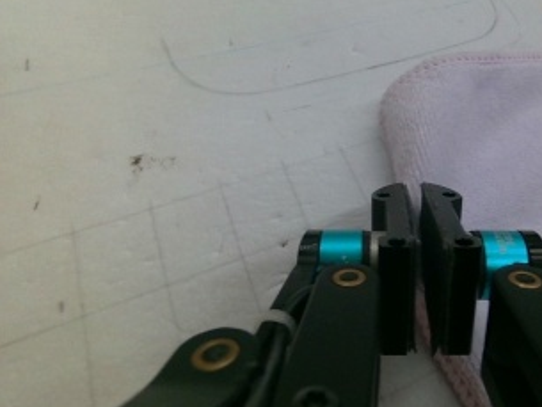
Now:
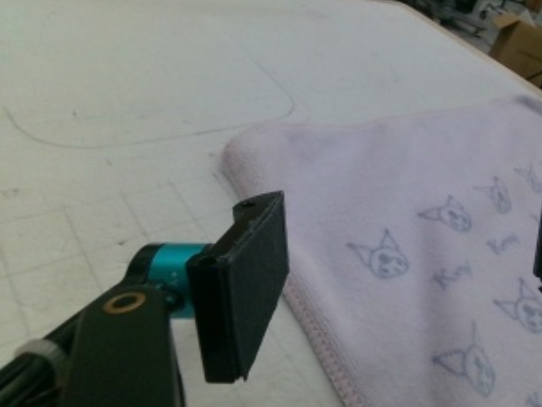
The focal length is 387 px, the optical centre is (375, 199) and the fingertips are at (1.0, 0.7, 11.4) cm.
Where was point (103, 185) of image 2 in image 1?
[263, 152]
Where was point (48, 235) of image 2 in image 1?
[206, 227]
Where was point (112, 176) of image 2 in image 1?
[273, 138]
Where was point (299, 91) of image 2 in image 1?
out of view
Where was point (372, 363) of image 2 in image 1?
out of view
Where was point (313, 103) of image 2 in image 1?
[524, 12]
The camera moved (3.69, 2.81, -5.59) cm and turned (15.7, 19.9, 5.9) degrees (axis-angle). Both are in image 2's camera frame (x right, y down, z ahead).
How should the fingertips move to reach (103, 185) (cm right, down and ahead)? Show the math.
Same point in image 1: (263, 152)
Lens distortion: small
Without the rotation = (263, 152) rotated by (-15.7, -19.9, -5.9) degrees = (91, 283)
Shift in y = 283 - 185 = 98 px
Pixels from centre = 283 - 199 = 84 px
Depth = (focal length * move down - pixels from centre * move ahead) / shift = (387 * 2.81 - 84 * (-5.59)) / 98 = (1087.47 - (-469.56)) / 98 = 1557.03 / 98 = 15.9 cm
Right of the camera = (x - centre x) * depth / focal length = (103 - 375) * 15.9 / 387 = -11.2 cm
Down from the camera = (y - centre y) * depth / focal length = (185 - 199) * 15.9 / 387 = -0.6 cm
Offset = (right, down, depth) - fingertips = (-11.2, -0.6, 15.9) - (1.0, 0.7, 11.4) = (-12.2, -1.3, 4.5) cm
Would closing now pinch that exact spot? no
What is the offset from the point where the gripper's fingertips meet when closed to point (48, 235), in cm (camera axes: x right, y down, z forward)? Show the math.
Same point in image 1: (206, 227)
Lens distortion: small
Without the rotation = (206, 227) rotated by (-15.7, -19.9, -5.9) degrees = (-5, 397)
Shift in y = 397 - 235 = 162 px
Pixels from centre = 397 - 199 = 198 px
Depth = (focal length * move down - pixels from centre * move ahead) / shift = (387 * 2.81 - 198 * (-5.59)) / 162 = (1087.47 - (-1106.82)) / 162 = 2194.29 / 162 = 13.5 cm
Right of the camera = (x - centre x) * depth / focal length = (48 - 375) * 13.5 / 387 = -11.4 cm
Down from the camera = (y - centre y) * depth / focal length = (235 - 199) * 13.5 / 387 = 1.3 cm
Offset = (right, down, depth) - fingertips = (-11.4, 1.3, 13.5) - (1.0, 0.7, 11.4) = (-12.4, 0.6, 2.1) cm
Would closing now pinch that exact spot? no
